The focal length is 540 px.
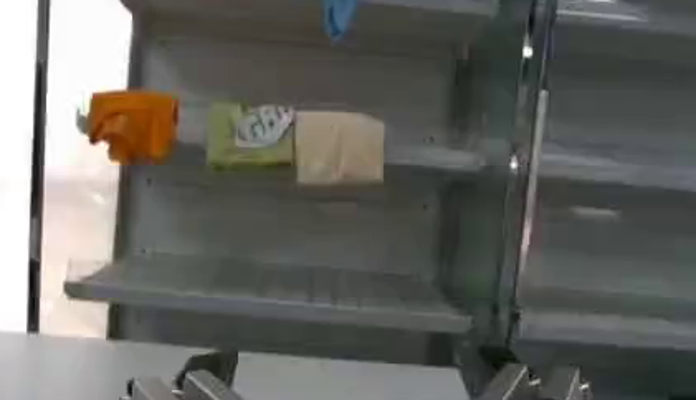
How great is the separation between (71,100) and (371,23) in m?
1.001

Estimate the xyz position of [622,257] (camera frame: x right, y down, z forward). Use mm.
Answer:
(814, 171, 1603)

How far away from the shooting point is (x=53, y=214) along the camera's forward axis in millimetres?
1710

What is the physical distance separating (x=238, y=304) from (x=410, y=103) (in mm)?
781

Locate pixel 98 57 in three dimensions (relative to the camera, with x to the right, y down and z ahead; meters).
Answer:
(-0.782, -0.445, 1.696)

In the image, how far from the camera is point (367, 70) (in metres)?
1.572

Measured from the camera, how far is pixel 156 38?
153.2cm

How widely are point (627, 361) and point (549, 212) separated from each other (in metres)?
0.495

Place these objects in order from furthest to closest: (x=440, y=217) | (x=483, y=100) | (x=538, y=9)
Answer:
1. (x=440, y=217)
2. (x=483, y=100)
3. (x=538, y=9)

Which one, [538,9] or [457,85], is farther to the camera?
[457,85]

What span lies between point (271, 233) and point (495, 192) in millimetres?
656

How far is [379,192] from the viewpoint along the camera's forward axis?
5.100ft

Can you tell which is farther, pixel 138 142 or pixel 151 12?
pixel 151 12

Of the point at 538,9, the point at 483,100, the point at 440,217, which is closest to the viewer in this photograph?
the point at 538,9

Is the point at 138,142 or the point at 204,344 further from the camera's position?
the point at 204,344

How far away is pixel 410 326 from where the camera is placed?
1191 millimetres

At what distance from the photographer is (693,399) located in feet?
4.638

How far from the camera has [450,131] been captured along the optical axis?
62.11 inches

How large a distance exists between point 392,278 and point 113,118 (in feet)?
2.716

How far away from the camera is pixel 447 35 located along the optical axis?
4.597ft

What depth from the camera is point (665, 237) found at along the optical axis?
1.621 metres

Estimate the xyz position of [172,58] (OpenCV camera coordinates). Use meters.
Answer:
(-0.494, -0.395, 1.536)

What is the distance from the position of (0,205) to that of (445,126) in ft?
4.733
